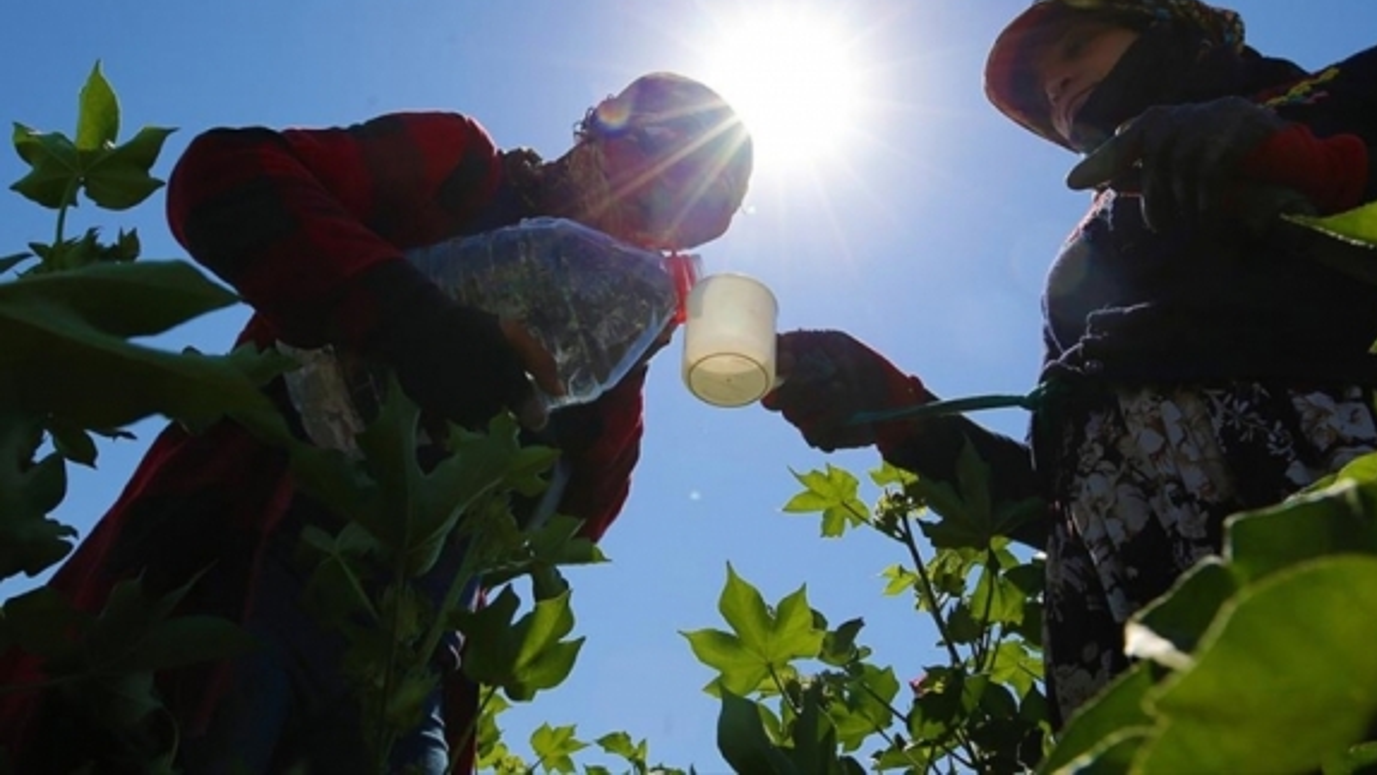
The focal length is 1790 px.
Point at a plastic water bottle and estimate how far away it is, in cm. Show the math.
Pixel: (533, 291)
Endpoints: (289, 387), (696, 257)
Apparent size = √((696 − 289)² + (387 − 257)²) = 427 px
True size ≈ 32.4 cm
Distance from the camera = focal length × true size / apparent size = 1790 × 32.4 / 427 = 135.8 cm
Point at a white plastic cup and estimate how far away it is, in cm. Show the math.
Pixel: (730, 339)
Endpoints: (728, 406), (732, 274)
Apparent size = √((732 − 728)² + (406 − 274)²) = 132 px
True size ≈ 11.0 cm
Distance from the camera = focal length × true size / apparent size = 1790 × 11.0 / 132 = 149.2 cm
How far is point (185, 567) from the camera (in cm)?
115.8
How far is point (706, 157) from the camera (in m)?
1.774
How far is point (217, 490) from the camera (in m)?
1.197
